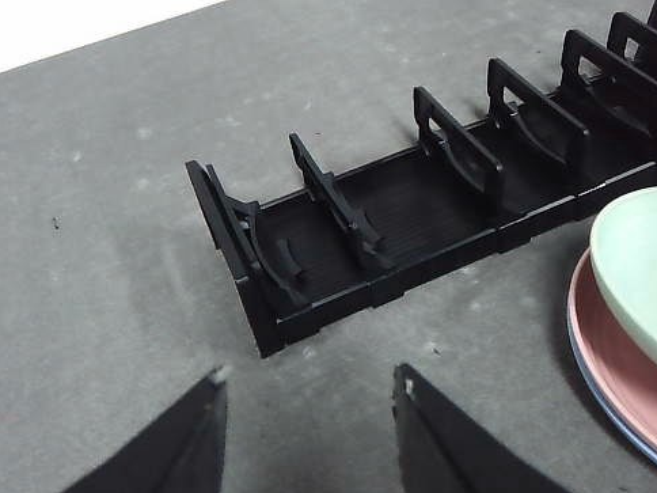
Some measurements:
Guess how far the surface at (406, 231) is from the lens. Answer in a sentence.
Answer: In camera coordinates, the surface at (406, 231) has a depth of 44.8 cm.
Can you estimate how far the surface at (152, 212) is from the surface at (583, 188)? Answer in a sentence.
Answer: Taking depth into account, the surface at (583, 188) and the surface at (152, 212) are 32.8 cm apart.
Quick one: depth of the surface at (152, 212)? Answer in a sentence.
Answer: In camera coordinates, the surface at (152, 212) has a depth of 50.1 cm.
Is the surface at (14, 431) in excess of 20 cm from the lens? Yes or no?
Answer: yes
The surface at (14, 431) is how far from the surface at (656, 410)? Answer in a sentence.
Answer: The distance from the surface at (656, 410) to the surface at (14, 431) is 37.5 cm.
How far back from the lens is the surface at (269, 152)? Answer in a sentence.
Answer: From the viewpoint of this photo, the surface at (269, 152) is 53.4 cm away.
